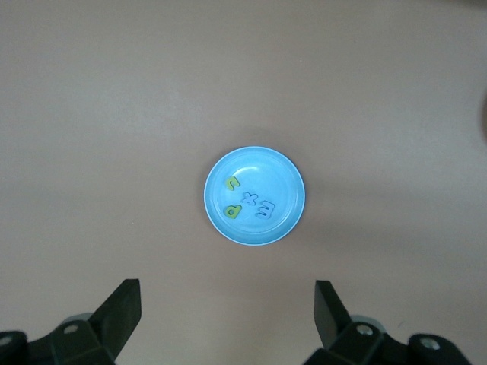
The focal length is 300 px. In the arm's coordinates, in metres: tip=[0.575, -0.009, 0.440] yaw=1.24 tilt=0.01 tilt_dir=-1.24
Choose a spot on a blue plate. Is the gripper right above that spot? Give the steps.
Blue plate: pixel (254, 188)
Spot straight below the gripper: (242, 196)
Offset right in the picture ≈ 0.024 m
Offset up in the picture ≈ 0.016 m
Picture right, in the arm's axes = (cos(yaw), sin(yaw)) = (cos(1.24), sin(1.24)) = (0.325, 0.946)
Picture up, in the arm's axes = (-sin(yaw), cos(yaw)) = (-0.946, 0.325)
Move = offset right * picture right + offset up * picture up = 0.024 * (0.325, 0.946) + 0.016 * (-0.946, 0.325) = (-0.007, 0.028) m
Target = tip + move = (0.575, -0.009) + (-0.007, 0.028) = (0.568, 0.019) m
Length of the move = sqrt((-0.007)^2 + 0.028^2) = 0.029 m
Lined up (within 0.02 m)? 0.029 >= 0.02, so no
